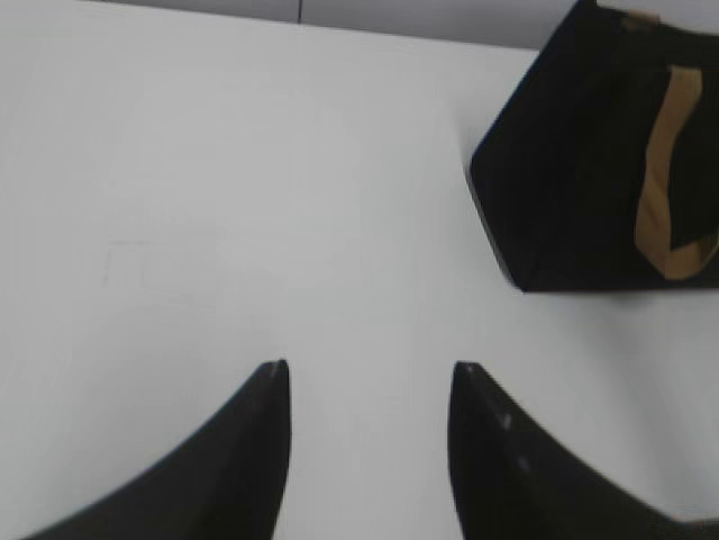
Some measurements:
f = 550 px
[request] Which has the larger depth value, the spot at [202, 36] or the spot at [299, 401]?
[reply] That's the spot at [202, 36].
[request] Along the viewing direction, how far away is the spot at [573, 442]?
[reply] 0.345 m or so.
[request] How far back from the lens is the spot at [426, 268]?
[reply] Looks like 0.419 m.
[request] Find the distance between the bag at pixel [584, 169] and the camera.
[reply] Around 0.341 m.
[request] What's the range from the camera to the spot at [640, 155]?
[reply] It's about 0.331 m away.
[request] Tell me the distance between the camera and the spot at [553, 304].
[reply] Roughly 0.414 m.
